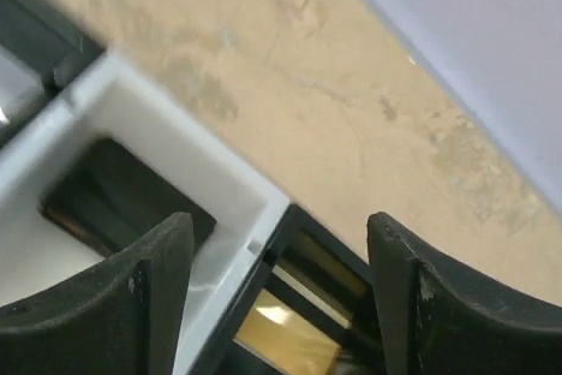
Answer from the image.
From the fingertips, the distance to the black credit card at [111, 198] comes to 0.149 meters.
